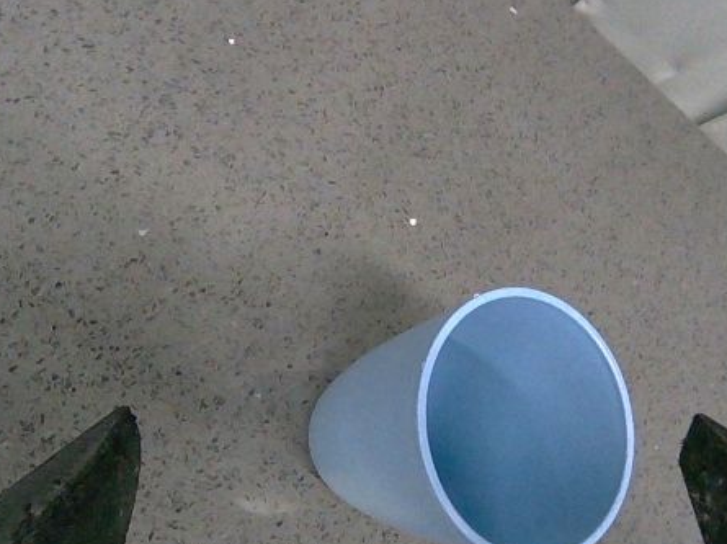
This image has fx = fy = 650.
(1) Find out if the surface at (651, 458) is farther than 29 in from the camera
Solution: No.
(2) Which is closest to the camera between the surface at (469, 255) and the surface at (603, 517)? Tell me briefly.
Solution: The surface at (603, 517) is nearer the lens.
(3) which of the surface at (569, 515) and the surface at (240, 366) does the camera see from farther away
Tell me briefly.
Solution: The more distant is the surface at (240, 366).
(4) how far away is the surface at (20, 486) from the camera in this shot
Measure in inches. A rough figure will do. Tell me briefly.
Solution: Estimated at 3 in.
(5) how far is it the surface at (240, 366) to the surface at (165, 543)
Measure in inches. A rough figure will do. Tell me briefly.
Solution: It's about 3 in.
(6) need distance the surface at (20, 486) to the surface at (469, 255)
Measure in inches. A rough figure will do. Tell me briefly.
Solution: Just about 11 in.
